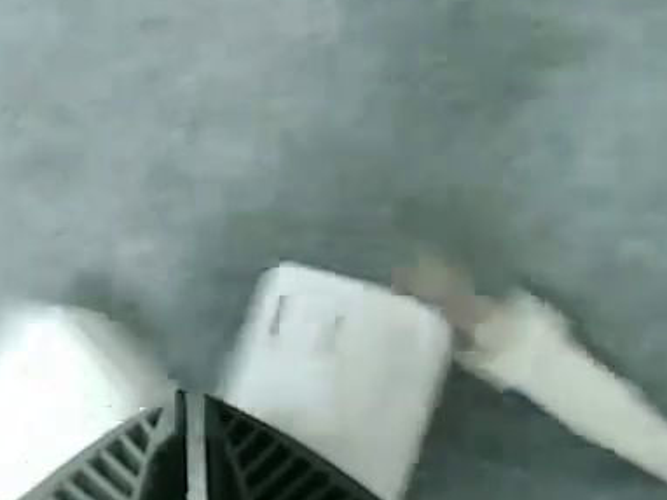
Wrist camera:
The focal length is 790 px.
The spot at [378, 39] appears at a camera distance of 15 centimetres.
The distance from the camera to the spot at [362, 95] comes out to 15 centimetres.
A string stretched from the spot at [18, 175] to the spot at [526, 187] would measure 10 centimetres.
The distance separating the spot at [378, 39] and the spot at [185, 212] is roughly 5 centimetres.
